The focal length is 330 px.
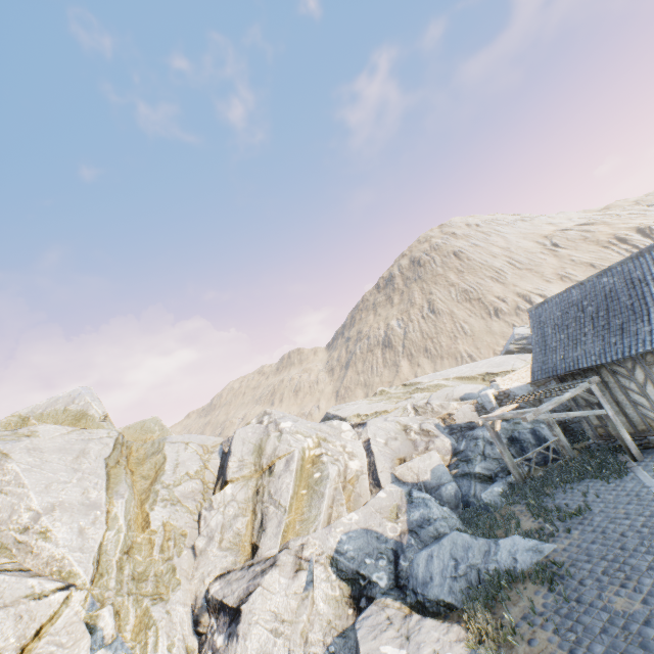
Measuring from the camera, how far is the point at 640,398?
1175 centimetres

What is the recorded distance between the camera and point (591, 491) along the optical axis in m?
10.9

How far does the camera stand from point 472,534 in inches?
413

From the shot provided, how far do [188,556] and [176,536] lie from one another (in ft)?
3.07

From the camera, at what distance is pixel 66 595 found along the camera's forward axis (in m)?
9.65

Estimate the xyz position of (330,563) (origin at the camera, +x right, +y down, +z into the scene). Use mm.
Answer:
(119, 7856, 10859)

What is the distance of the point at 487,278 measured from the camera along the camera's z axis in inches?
2970

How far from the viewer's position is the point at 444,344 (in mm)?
68188

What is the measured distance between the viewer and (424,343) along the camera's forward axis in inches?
2852

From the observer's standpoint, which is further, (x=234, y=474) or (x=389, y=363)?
(x=389, y=363)

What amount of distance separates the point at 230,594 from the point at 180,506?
16.6 ft

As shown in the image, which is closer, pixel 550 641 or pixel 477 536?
pixel 550 641

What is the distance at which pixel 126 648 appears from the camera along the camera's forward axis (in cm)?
941

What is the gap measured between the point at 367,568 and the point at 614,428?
391 inches

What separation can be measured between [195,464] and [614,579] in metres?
16.3

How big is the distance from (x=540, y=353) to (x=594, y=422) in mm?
3340

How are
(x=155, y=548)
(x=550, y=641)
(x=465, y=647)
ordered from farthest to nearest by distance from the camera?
1. (x=155, y=548)
2. (x=465, y=647)
3. (x=550, y=641)

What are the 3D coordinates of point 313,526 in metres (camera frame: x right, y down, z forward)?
(-0.51, 7.42, 12.15)

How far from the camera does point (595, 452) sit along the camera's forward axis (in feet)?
43.0

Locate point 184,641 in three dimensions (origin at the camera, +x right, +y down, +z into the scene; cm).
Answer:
(-440, 970, 1009)

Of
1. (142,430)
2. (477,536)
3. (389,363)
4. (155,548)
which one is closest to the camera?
(477,536)

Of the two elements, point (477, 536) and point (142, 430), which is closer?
point (477, 536)

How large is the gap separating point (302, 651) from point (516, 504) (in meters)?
8.72
